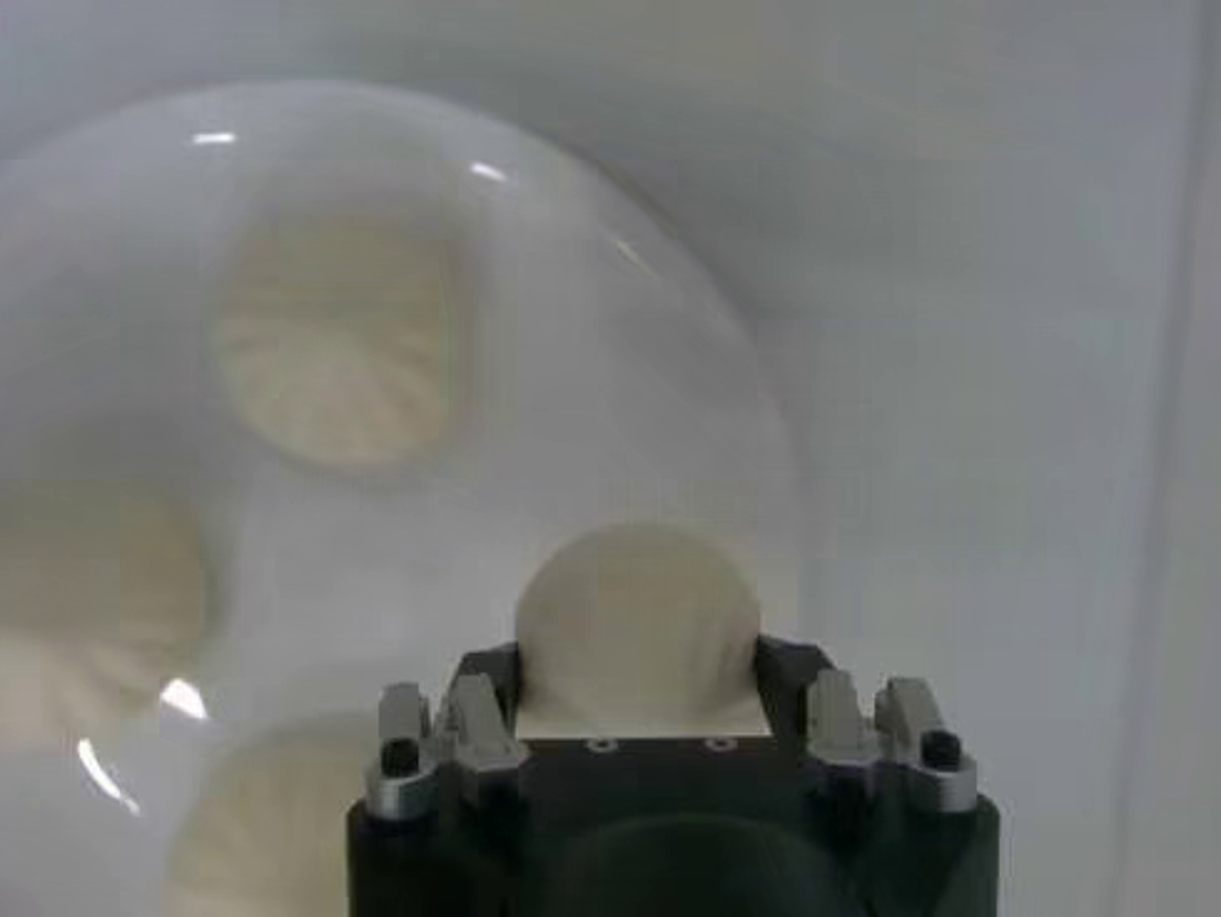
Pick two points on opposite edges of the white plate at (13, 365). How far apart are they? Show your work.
Physical size ≈ 19.4 cm
Edge pixels: (82, 131), (336, 708)
Size in the image = √((336 - 82)² + (708 - 131)²) = 630 px
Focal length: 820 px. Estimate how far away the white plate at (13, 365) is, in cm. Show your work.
Distance = focal length × physical size / size in the image = 820 × 19.4 / 630 = 25.3 cm
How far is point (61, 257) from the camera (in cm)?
24.3
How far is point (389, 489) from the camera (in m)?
0.280
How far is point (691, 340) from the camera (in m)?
0.288
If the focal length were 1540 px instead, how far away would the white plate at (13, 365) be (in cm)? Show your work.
Distance = focal length × physical size / size in the image = 1540 × 19.4 / 630 = 47.4 cm
